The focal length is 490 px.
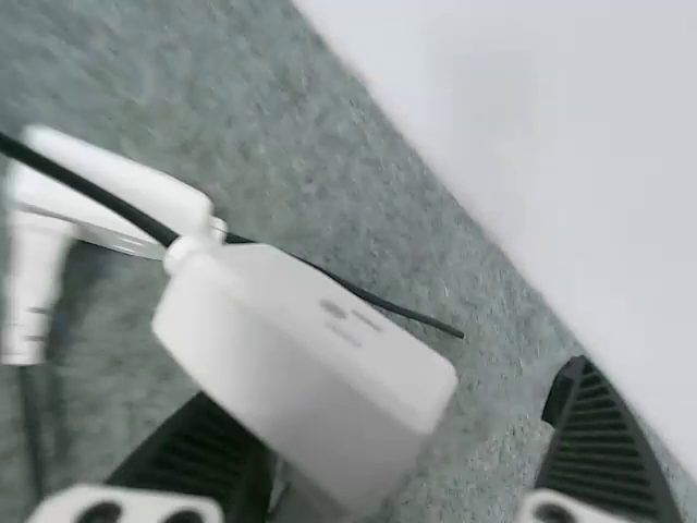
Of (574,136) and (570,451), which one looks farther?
(574,136)

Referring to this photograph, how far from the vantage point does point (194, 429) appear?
8.9 centimetres

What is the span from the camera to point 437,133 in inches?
9.85

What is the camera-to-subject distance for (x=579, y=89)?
0.207 metres

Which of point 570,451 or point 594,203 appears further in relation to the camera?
point 594,203

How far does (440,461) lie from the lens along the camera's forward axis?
0.222 m

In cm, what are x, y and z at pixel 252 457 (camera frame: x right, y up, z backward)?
(-1.9, -3.5, -8.8)

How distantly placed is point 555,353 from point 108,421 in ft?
0.757

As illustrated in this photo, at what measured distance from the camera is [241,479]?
0.083m

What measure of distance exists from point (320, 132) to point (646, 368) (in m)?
0.266

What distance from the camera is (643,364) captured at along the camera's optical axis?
32.2cm

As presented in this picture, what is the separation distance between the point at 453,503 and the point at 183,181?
0.180 meters

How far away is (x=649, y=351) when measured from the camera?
310mm

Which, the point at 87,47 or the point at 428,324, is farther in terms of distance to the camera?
the point at 428,324

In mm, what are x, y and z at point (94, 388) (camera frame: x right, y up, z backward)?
(-80, -38, -148)

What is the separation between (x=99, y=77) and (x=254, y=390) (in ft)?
0.430

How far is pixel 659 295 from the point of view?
0.894ft

